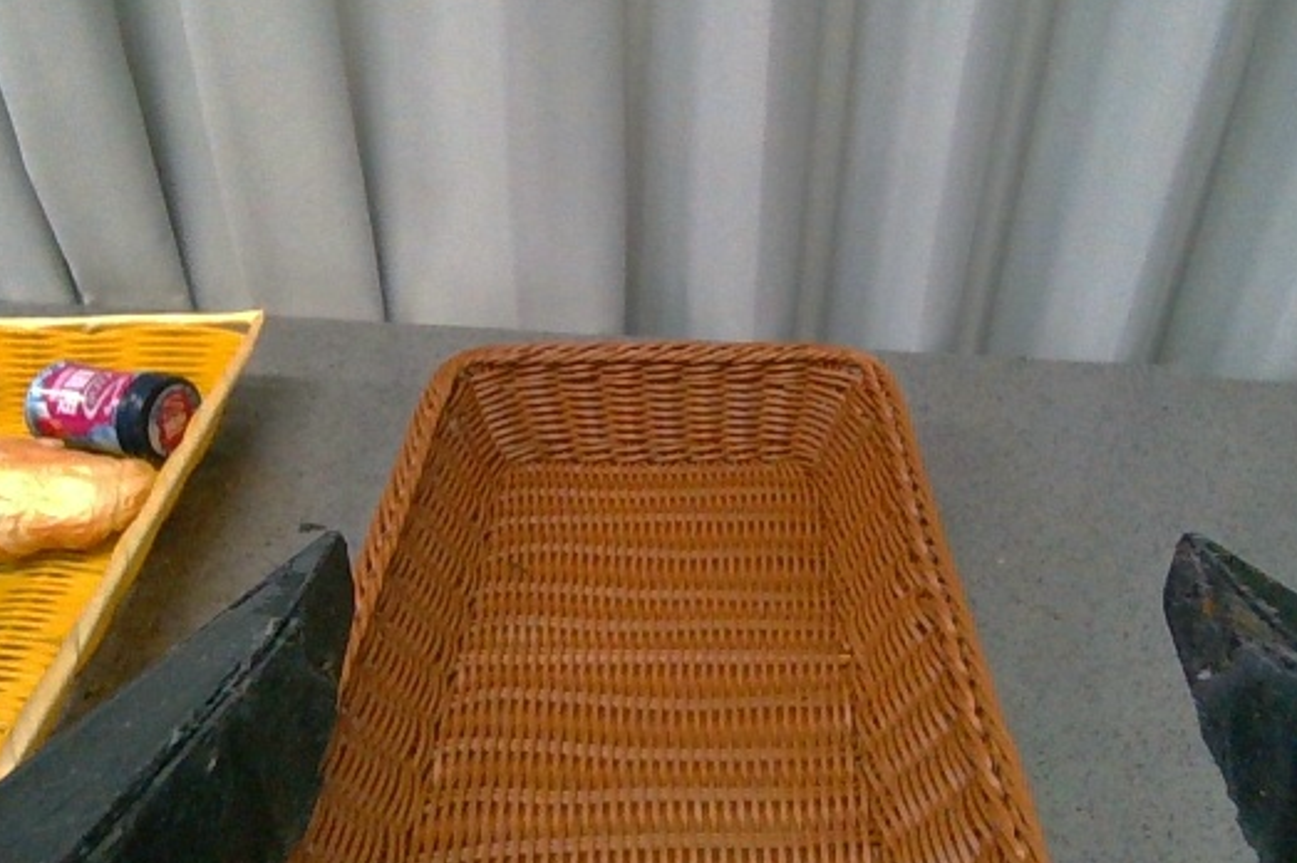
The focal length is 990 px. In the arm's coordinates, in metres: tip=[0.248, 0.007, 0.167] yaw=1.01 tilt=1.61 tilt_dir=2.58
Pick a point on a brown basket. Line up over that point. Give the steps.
Brown basket: at (658, 650)
Where the gripper would land: below the image
Gap right in the image ~ -0.013 m
Gap up in the image ~ 0.240 m
Image right, in the arm's axes = (cos(yaw), sin(yaw)) = (cos(1.01), sin(1.01)) = (0.532, 0.847)
Image up, in the arm's axes = (-sin(yaw), cos(yaw)) = (-0.847, 0.532)
Move = gap right * image right + gap up * image up = -0.013 * (0.532, 0.847) + 0.240 * (-0.847, 0.532) = (-0.210, 0.117) m
Goal = tip + move = (0.248, 0.007) + (-0.210, 0.117) = (0.038, 0.124) m
Length of the move = sqrt((-0.210)**2 + 0.117**2) = 0.240 m
Lined up already (within 0.02 m)? 0.240 >= 0.02, so no
